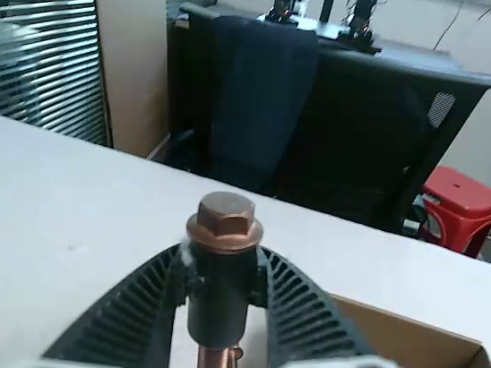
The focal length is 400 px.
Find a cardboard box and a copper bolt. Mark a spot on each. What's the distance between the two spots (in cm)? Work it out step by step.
Cardboard box: pixel (450, 363), depth ~ 33.1 cm
Copper bolt: pixel (224, 226), depth ~ 11.0 cm
Offset in the image plane ~ 22.3 cm
Depth offset = 33.1 - 11.0 = 22.1 cm
Straight-line distance = sqrt(offset in the image plane**2 + depth offset**2) = sqrt(22.3**2 + 22.1**2) = 31.4 cm
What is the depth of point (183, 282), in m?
0.116
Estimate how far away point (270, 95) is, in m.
0.543
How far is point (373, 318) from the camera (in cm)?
33.4
